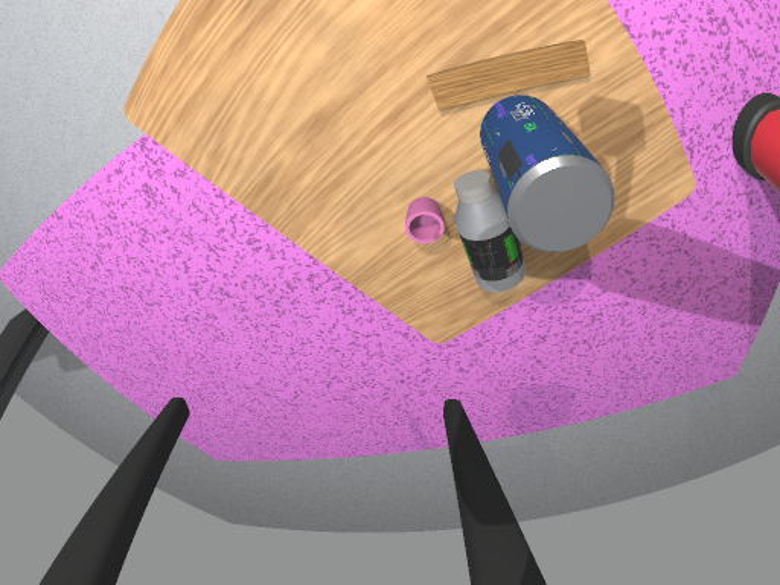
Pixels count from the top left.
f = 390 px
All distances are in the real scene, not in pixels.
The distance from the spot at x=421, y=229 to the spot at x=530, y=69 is 16.9 cm.
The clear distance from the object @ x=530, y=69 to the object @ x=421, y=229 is 8.2 cm.
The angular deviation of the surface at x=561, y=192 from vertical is 90 deg.
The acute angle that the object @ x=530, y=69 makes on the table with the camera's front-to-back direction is 66 deg.
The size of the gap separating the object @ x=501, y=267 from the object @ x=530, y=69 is 5.7 cm.
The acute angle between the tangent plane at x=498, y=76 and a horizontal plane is 0 deg.
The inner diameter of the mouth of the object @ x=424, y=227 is 2.7 cm.
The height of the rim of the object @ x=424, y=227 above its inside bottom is 2.1 cm.
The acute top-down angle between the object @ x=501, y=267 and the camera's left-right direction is 67 deg.
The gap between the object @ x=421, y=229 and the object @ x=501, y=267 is 0.9 cm.
